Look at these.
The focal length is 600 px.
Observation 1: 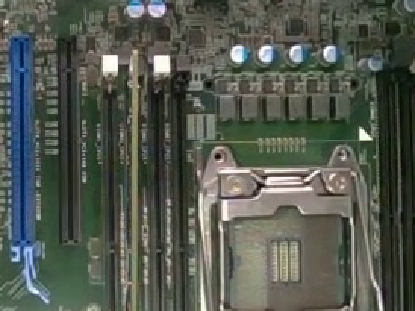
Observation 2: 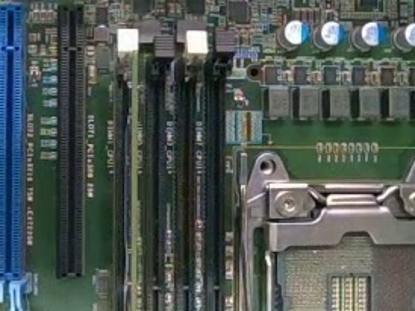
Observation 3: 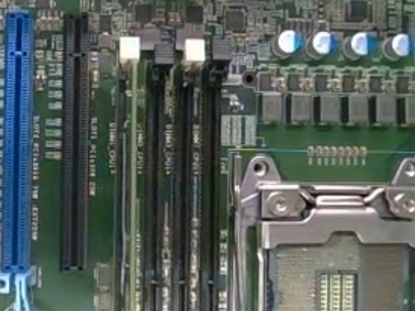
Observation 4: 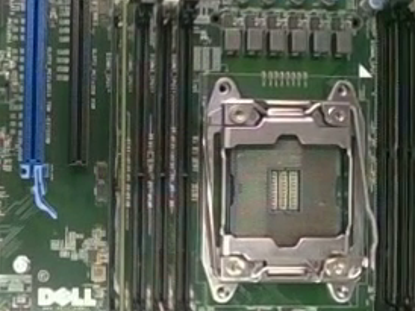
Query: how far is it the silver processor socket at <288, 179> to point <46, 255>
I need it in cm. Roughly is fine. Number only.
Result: 12
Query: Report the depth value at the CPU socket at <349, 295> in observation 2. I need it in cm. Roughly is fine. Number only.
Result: 22
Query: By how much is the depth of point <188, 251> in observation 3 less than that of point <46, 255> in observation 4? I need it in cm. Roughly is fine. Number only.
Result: 5
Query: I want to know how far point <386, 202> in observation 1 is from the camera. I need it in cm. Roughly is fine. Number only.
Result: 28
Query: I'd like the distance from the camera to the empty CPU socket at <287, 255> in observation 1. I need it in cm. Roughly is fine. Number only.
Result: 28
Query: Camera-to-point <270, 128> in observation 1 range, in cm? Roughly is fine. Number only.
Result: 28
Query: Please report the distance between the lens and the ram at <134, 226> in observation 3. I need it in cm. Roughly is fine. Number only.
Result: 22
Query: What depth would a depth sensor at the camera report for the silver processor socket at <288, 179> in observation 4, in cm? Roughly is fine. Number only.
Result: 29
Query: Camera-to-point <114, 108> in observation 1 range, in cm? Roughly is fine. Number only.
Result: 26
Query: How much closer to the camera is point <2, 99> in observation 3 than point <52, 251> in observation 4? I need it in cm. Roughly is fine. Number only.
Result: 6
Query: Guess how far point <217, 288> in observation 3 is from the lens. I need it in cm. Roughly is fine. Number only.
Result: 22
